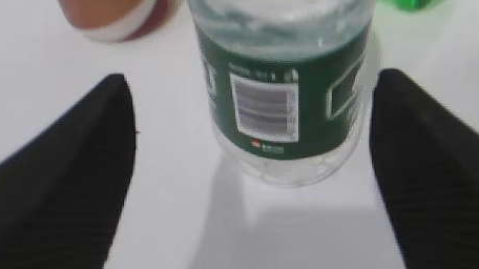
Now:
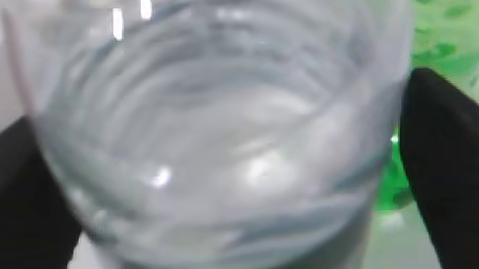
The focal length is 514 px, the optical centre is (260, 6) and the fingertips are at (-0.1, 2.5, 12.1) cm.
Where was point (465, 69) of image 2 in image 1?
out of view
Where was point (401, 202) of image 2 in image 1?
[420, 5]
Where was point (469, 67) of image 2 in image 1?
out of view
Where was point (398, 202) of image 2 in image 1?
[419, 4]
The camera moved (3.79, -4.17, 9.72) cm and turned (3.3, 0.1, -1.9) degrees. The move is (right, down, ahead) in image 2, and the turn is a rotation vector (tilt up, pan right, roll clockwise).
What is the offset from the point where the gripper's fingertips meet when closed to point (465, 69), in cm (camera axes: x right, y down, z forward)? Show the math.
Same point in image 1: out of view, so can't triangulate
Depth by eye ~ 13.0 cm
Right of the camera = (x - centre x) * depth / focal length = (465 - 260) * 13.0 / 514 = 5.2 cm
Down from the camera = (y - centre y) * depth / focal length = (69 - 6) * 13.0 / 514 = 1.6 cm
Offset = (right, down, depth) - fingertips = (5.2, 1.6, 13.0) - (-0.1, 2.5, 12.1) = (5.3, -0.9, 0.9) cm
Would closing now pinch that exact spot? no
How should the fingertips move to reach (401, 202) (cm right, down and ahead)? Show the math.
Same point in image 1: (420, 5)
Lens distortion: small
Corrected for the turn = (420, 5) rotated by (-3.3, -0.1, 1.9) degrees = (419, 40)
Parallax in y = 40 - 202 = -162 px
Pixels from centre = 40 - 6 = 34 px
Depth = (focal length * move down - pixels from centre * move ahead) / parallax = (514 * (-4.17) - 34 * 9.72) / (-162) = (-2143.38 - 330.48) / (-162) = -2473.86 / (-162) = 15.3 cm
Right of the camera = (x - centre x) * depth / focal length = (401 - 260) * 15.3 / 514 = 4.2 cm
Down from the camera = (y - centre y) * depth / focal length = (202 - 6) * 15.3 / 514 = 5.8 cm
Offset = (right, down, depth) - fingertips = (4.2, 5.8, 15.3) - (-0.1, 2.5, 12.1) = (4.3, 3.3, 3.2) cm
Would closing now pinch that exact spot? no
